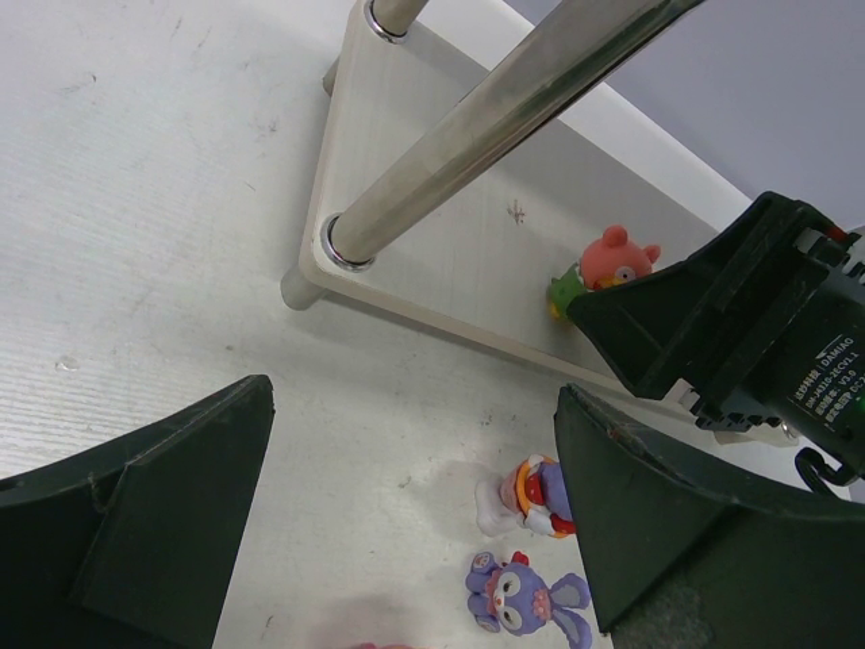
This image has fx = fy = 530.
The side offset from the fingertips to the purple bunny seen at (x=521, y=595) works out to 2.1 inches to the right.
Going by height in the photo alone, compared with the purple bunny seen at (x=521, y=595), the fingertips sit higher.
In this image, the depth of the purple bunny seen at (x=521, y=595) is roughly 11.1 inches.
